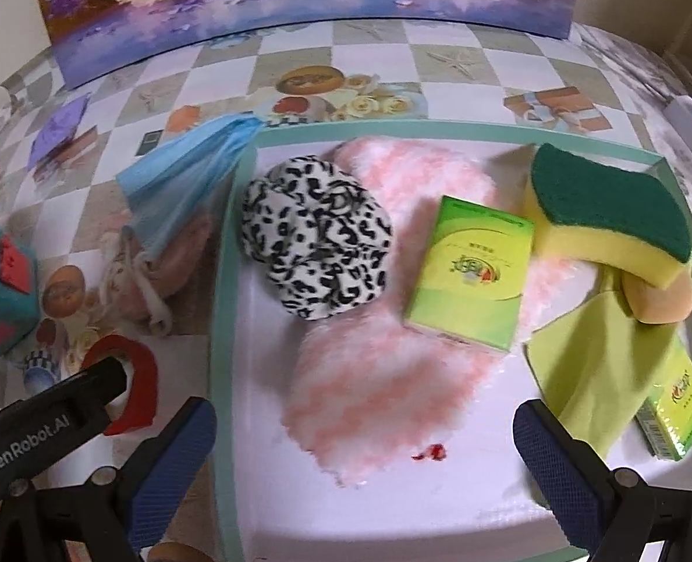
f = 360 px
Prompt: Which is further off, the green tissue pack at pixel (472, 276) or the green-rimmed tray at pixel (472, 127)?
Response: The green-rimmed tray is the more distant one.

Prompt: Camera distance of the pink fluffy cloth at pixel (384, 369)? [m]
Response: The camera is 0.136 metres from the pink fluffy cloth at pixel (384, 369).

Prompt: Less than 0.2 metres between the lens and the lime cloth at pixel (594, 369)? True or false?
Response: true

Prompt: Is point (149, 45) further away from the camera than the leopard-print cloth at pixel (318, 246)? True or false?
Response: true

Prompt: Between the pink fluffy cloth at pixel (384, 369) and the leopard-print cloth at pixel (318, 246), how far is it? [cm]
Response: Around 5.6 centimetres.

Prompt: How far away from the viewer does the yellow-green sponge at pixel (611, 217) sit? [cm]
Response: I'd say 13.7 centimetres.

